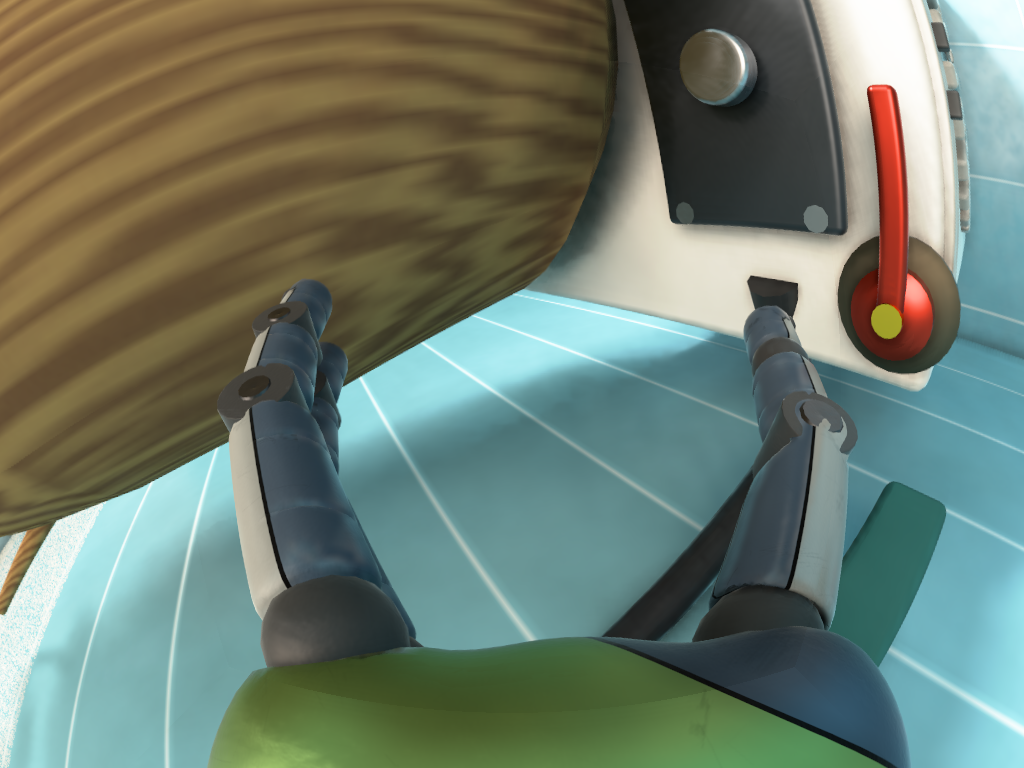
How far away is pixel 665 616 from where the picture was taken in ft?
0.992

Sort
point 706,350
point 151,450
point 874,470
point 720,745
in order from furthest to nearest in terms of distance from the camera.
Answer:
point 706,350, point 874,470, point 151,450, point 720,745

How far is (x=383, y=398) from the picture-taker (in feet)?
3.073

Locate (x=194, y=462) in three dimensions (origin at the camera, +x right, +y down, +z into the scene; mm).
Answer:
(-806, 199, 837)

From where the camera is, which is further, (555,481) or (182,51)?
(555,481)

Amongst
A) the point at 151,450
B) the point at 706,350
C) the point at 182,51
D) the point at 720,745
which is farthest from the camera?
the point at 706,350

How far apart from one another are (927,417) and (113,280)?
0.900 metres

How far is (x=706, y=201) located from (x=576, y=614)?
0.378 metres

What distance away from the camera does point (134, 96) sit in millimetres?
90

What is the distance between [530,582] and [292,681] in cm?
42.3

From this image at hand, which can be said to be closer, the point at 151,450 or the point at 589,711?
the point at 589,711

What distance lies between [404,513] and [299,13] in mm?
560

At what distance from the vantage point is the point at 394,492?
0.602 m

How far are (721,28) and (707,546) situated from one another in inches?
15.98

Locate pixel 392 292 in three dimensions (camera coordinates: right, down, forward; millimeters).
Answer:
(-79, -60, 264)

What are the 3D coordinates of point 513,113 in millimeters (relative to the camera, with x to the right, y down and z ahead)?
(1, -160, 213)

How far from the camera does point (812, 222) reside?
0.653ft

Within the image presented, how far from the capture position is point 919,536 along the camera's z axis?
0.543 feet

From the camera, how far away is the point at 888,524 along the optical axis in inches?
7.31

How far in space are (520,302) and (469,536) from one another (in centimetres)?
107.3

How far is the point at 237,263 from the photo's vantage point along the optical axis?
170mm

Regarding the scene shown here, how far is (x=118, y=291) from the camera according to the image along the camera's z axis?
132mm

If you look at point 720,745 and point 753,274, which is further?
point 753,274
